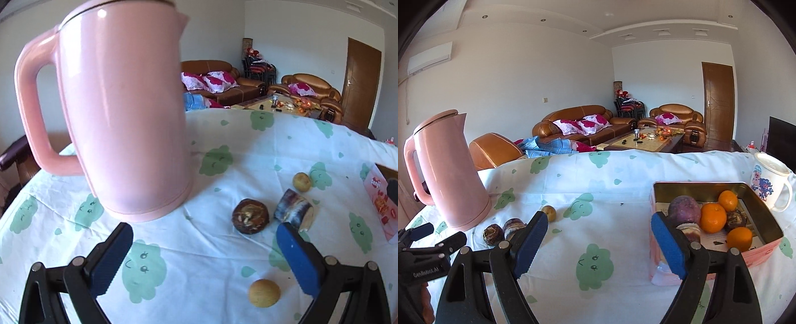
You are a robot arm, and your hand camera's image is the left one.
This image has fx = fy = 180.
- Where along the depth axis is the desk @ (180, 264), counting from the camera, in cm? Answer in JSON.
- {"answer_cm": 14.3}
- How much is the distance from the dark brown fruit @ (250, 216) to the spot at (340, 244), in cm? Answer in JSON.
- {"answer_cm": 12.6}
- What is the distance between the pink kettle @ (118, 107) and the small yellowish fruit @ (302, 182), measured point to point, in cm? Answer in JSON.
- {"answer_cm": 23.5}
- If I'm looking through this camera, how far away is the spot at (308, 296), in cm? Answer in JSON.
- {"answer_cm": 10.0}
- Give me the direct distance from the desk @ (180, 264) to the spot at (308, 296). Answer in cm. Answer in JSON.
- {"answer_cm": 13.0}
